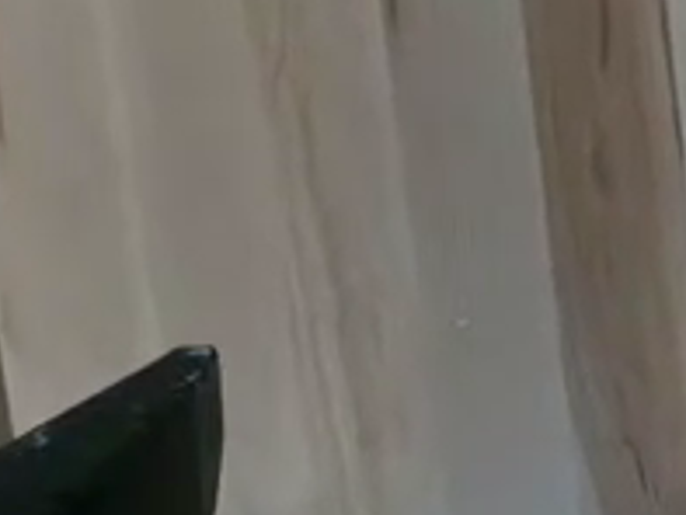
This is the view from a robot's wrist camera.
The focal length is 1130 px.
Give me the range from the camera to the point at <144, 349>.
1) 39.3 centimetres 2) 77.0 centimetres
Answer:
1
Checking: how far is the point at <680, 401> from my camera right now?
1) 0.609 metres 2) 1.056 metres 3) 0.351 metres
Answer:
3
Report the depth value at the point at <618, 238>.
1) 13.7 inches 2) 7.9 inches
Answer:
1
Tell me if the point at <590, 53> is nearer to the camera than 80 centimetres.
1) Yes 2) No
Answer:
1
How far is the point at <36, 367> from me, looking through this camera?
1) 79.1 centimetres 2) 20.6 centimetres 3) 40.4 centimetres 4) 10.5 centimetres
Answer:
3
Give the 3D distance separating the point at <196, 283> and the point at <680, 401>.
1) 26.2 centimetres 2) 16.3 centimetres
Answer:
2
